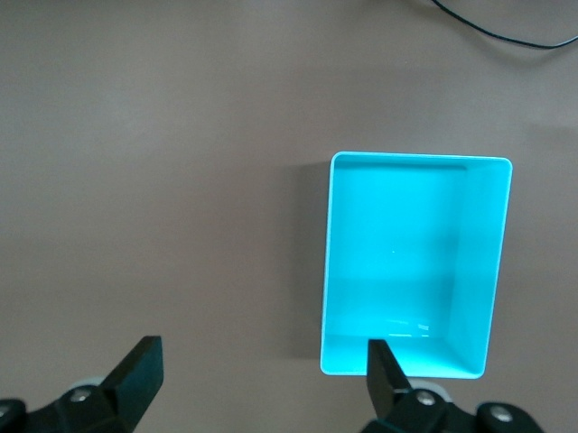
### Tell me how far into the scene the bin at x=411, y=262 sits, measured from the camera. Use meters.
0.585

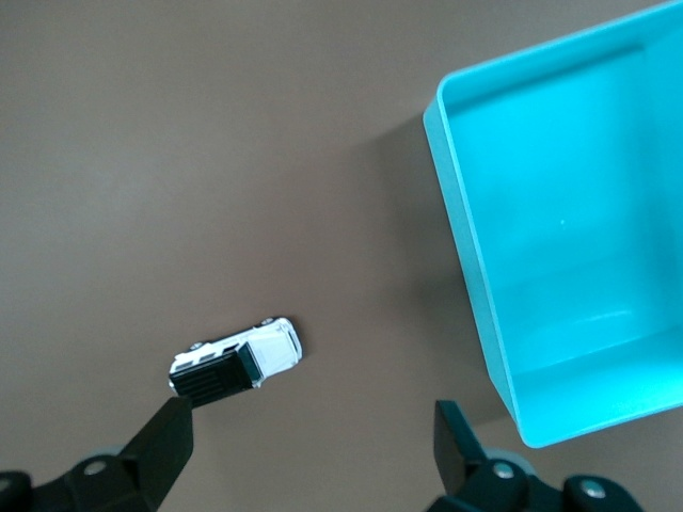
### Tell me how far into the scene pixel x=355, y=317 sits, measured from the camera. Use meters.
0.438

